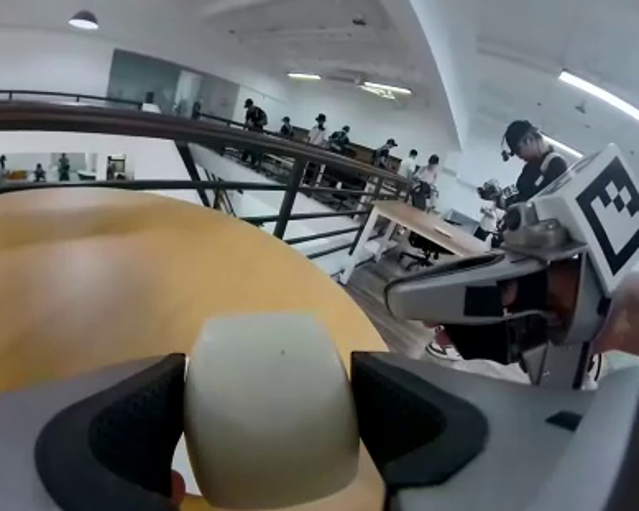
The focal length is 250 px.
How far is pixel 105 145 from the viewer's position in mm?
3867

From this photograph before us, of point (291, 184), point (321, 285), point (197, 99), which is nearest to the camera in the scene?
point (321, 285)

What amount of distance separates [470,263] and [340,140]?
5.482 m

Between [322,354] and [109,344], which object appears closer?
[322,354]

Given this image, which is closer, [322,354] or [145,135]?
[322,354]

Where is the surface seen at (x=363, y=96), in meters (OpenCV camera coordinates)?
(1.288, -4.053, 5.736)

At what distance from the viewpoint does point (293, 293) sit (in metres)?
0.481

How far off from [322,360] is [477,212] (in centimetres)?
695.2

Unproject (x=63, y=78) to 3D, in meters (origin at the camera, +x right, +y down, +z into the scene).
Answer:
(-5.277, -3.783, 2.703)

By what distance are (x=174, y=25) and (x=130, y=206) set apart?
6899 mm

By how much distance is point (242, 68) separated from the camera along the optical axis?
569.7 centimetres

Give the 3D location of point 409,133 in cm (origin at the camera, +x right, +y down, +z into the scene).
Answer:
(233.0, -294.0, 573.1)

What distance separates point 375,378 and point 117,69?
23.697 feet

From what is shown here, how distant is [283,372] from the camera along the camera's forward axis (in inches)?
2.92

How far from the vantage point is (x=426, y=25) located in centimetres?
148.5

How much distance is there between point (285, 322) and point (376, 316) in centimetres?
199.7

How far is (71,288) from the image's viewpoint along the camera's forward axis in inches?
9.75

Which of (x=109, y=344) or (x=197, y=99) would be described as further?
(x=197, y=99)

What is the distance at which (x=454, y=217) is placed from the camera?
590.1 cm

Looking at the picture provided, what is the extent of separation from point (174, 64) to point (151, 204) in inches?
275.93

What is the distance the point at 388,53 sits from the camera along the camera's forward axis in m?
4.234

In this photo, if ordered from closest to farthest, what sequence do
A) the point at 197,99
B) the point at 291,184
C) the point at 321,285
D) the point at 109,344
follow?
the point at 109,344 < the point at 321,285 < the point at 291,184 < the point at 197,99

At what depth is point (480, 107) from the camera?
504.0 centimetres
